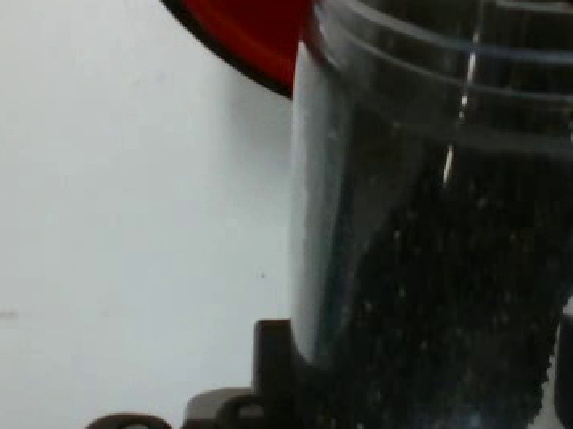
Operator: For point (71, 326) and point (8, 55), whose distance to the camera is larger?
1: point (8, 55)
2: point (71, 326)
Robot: 2
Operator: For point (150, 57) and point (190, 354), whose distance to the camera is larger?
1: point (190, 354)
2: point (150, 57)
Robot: 1
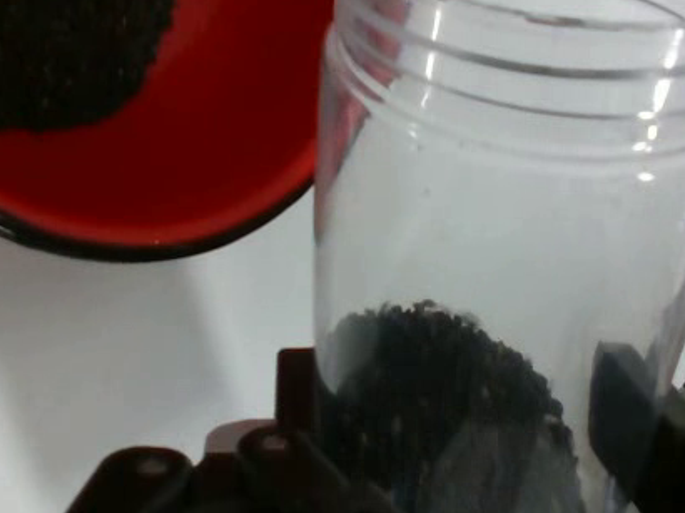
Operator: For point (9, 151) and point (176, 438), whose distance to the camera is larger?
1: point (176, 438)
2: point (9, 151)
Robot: 1
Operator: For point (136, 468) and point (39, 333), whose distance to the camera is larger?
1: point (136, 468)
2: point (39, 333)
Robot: 2
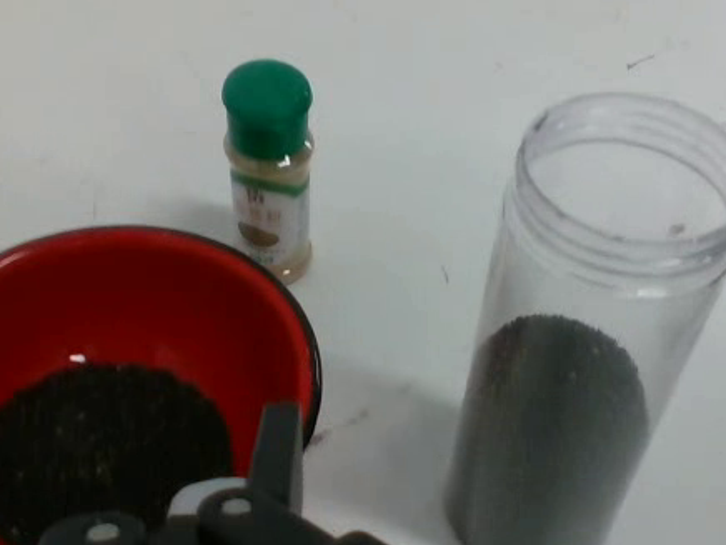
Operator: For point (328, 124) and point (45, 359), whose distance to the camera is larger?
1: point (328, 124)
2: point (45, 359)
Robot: 1
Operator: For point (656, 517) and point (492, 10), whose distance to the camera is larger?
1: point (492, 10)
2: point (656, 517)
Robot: 1
